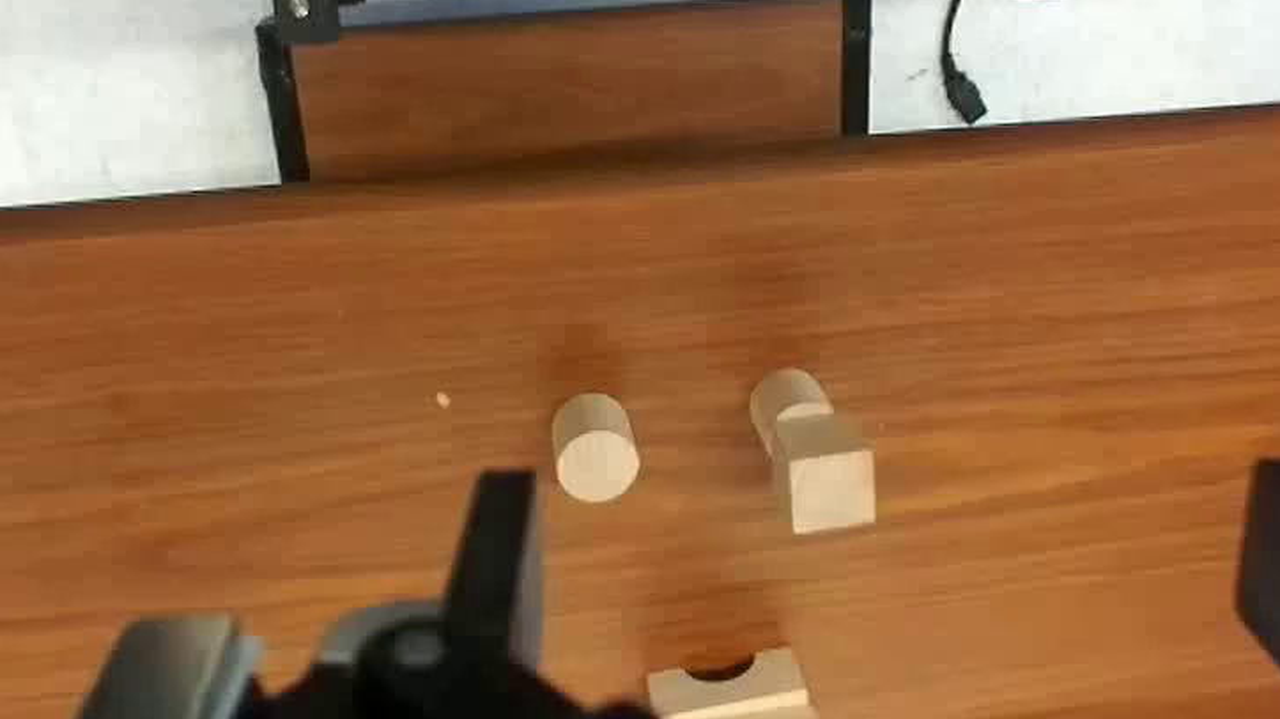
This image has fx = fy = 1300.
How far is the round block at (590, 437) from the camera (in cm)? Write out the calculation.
True span ≈ 3.9 cm
Edge pixels: (580, 396), (606, 499)
Span in pixels = √((606 − 580)² + (499 − 396)²) = 106 px
Depth = focal length × true span / span in pixels = 1300 × 3.9 / 106 = 47.8 cm
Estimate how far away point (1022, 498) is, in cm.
52.8
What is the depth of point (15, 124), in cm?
113.9
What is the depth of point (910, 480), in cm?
51.7
